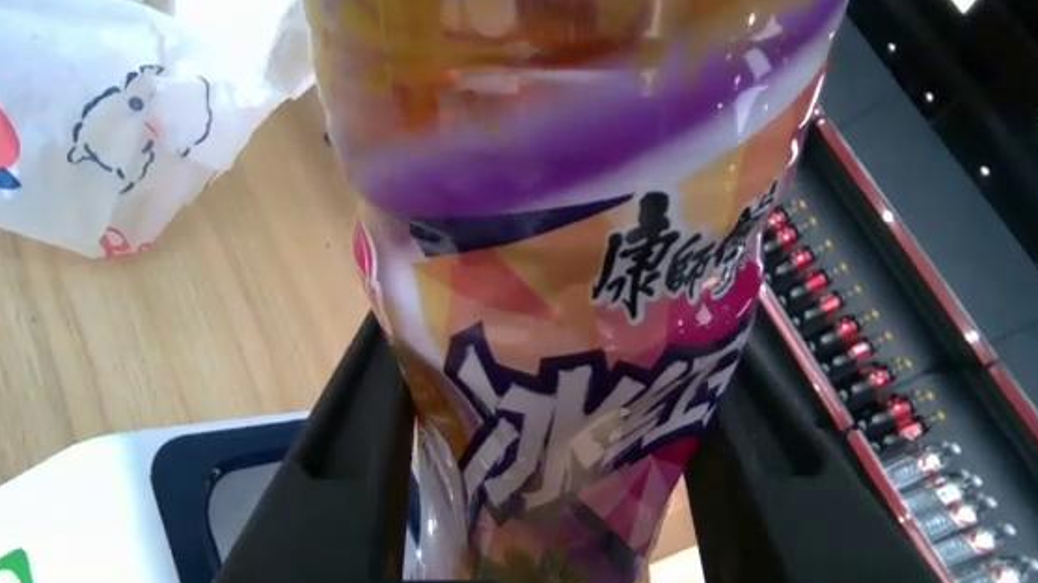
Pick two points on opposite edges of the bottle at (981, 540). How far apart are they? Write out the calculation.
Physical span ≈ 18.2 cm
Opposite edges: (938, 556), (1014, 529)
Span in pixels = √((1014 - 938)² + (556 - 529)²) = 81 px
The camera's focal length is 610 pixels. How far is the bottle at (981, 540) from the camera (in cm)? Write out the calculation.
Distance = focal length × physical span / span in pixels = 610 × 18.2 / 81 = 137.1 cm
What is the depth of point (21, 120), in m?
0.17
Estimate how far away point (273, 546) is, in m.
0.07
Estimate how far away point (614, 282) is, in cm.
6.7
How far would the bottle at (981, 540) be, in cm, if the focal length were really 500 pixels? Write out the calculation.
Distance = focal length × physical span / span in pixels = 500 × 18.2 / 81 = 112.3 cm
